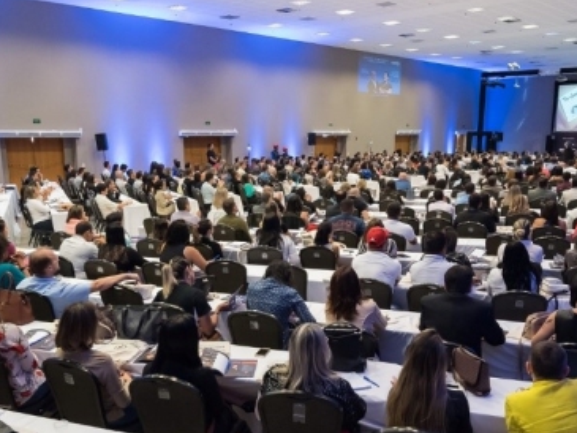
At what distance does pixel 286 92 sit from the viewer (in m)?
27.0

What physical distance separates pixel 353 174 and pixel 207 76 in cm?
768

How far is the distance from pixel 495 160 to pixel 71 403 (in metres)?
24.8

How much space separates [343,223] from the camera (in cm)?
913

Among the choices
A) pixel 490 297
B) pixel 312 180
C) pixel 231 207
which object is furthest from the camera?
pixel 312 180

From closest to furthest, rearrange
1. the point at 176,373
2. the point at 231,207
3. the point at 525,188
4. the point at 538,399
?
the point at 538,399, the point at 176,373, the point at 231,207, the point at 525,188

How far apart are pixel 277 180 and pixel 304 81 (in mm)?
11339

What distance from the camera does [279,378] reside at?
351 cm

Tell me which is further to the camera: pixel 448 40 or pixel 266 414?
pixel 448 40

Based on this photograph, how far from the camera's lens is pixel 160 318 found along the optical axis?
460cm

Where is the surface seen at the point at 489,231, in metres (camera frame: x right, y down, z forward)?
(3.13, 0.25, 9.95)

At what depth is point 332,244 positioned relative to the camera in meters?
8.15

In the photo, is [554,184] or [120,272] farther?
[554,184]

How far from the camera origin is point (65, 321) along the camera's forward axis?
372 cm

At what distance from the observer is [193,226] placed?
961 cm

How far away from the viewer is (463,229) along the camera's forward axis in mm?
9918

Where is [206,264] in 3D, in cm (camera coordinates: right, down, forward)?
(-90, 54, 694)

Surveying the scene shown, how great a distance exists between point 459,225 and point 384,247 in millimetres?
3687

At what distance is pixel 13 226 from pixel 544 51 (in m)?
23.2

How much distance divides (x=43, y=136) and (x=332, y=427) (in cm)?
1780

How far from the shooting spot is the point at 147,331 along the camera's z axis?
4.65 m

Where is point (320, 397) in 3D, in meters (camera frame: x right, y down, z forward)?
(0.16, 0.91, 3.13)

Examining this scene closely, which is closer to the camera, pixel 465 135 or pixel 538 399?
pixel 538 399
